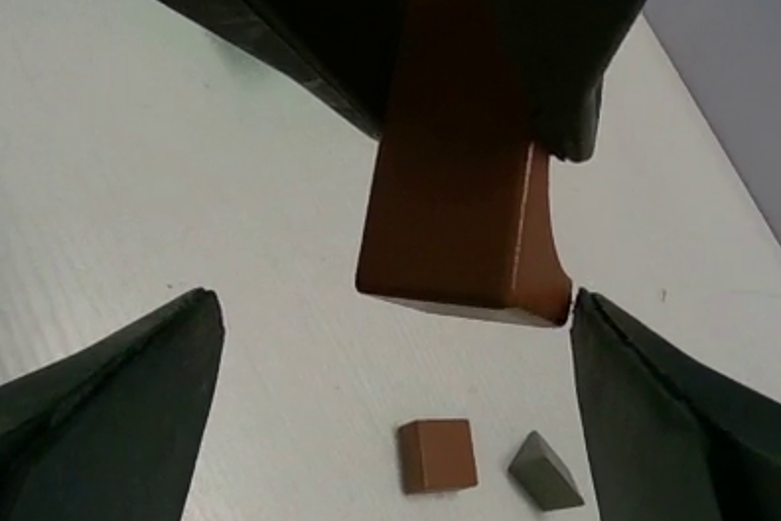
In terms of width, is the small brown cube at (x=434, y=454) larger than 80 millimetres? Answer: No.
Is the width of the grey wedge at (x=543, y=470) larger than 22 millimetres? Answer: Yes.
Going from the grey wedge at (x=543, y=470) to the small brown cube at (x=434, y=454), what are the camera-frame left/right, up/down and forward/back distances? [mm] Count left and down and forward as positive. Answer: (51, -15, -25)
